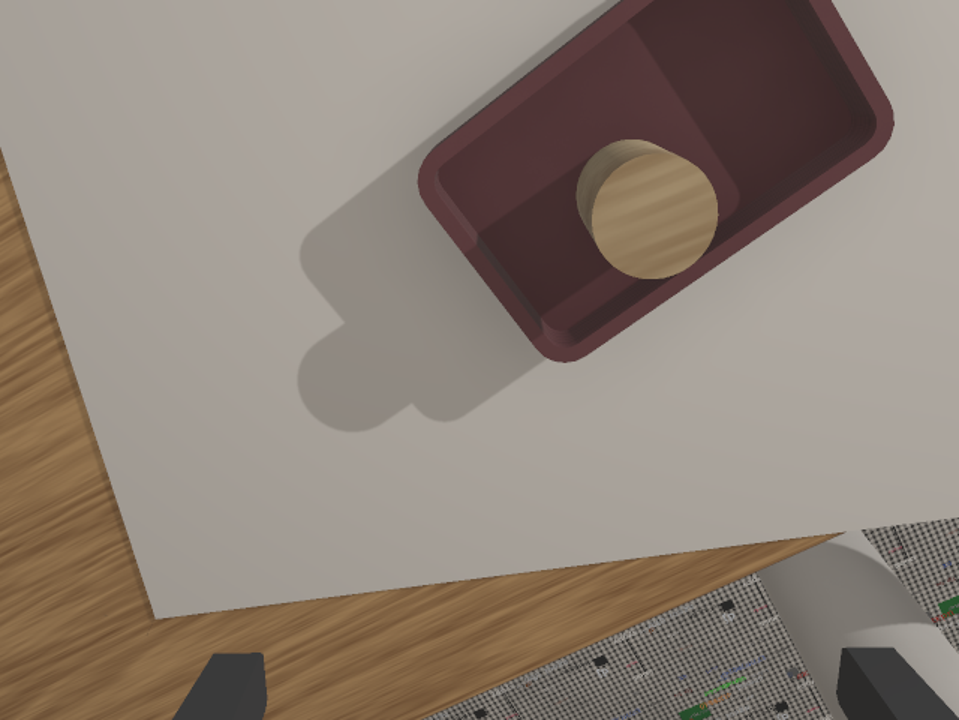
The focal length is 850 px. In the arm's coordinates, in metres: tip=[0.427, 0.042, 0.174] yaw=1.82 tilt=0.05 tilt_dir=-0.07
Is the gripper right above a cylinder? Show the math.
Cylinder: at (646, 209)
Going straight down, the gripper lands at: (515, 299)
Gap right in the picture ≈ 0.042 m
Gap up in the picture ≈ 0.039 m
Picture right, in the arm's axes = (cos(yaw), sin(yaw)) = (cos(1.82), sin(1.82)) = (-0.247, 0.969)
Picture up, in the arm's axes = (-sin(yaw), cos(yaw)) = (-0.969, -0.247)
Move = gap right · picture right + gap up · picture up = 0.042 · (-0.247, 0.969) + 0.039 · (-0.969, -0.247) = (-0.048, 0.031) m
Target = tip + move = (0.427, 0.042) + (-0.048, 0.031) = (0.379, 0.073) m
Length of the move = √((-0.048)² + 0.031²) = 0.057 m
Lined up (within 0.02 m)? 0.057 ≥ 0.02, so no
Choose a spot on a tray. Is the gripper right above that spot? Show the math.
Tray: at (678, 92)
Going straight down, the gripper lands at: (515, 299)
Gap right in the picture ≈ 0.061 m
Gap up in the picture ≈ 0.073 m
Picture right, in the arm's axes = (cos(yaw), sin(yaw)) = (cos(1.82), sin(1.82)) = (-0.247, 0.969)
Picture up, in the arm's axes = (-sin(yaw), cos(yaw)) = (-0.969, -0.247)
Move = gap right · picture right + gap up · picture up = 0.061 · (-0.247, 0.969) + 0.073 · (-0.969, -0.247) = (-0.086, 0.041) m
Target = tip + move = (0.427, 0.042) + (-0.086, 0.041) = (0.341, 0.083) m
Length of the move = √((-0.086)² + 0.041²) = 0.095 m
Lined up (within 0.02 m)? 0.095 ≥ 0.02, so no
